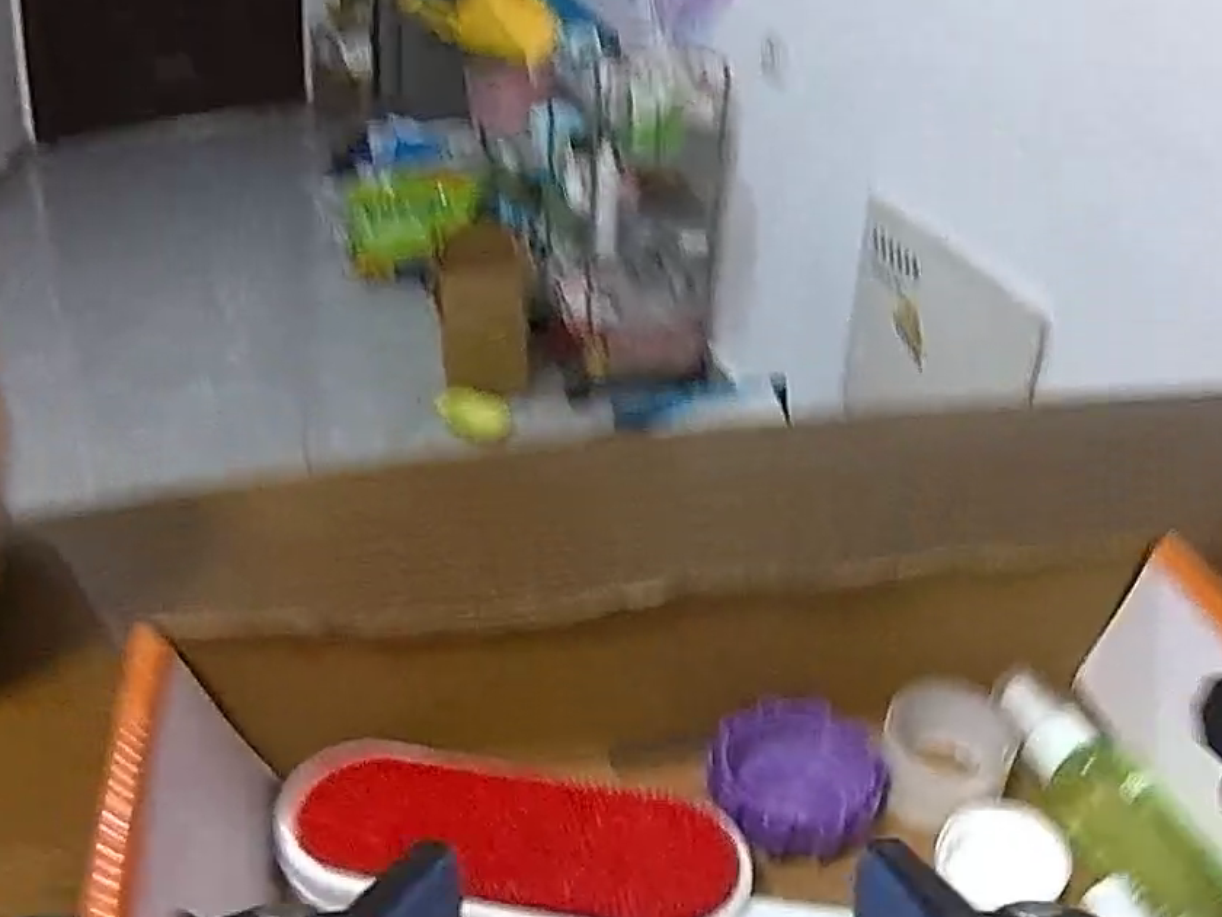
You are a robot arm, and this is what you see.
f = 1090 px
Q: The purple cap less wide than 8 cm?
A: Yep
Q: Say the depth of the purple cap. Measure in cm. Reply in plain English.
A: That's 32.3 cm.
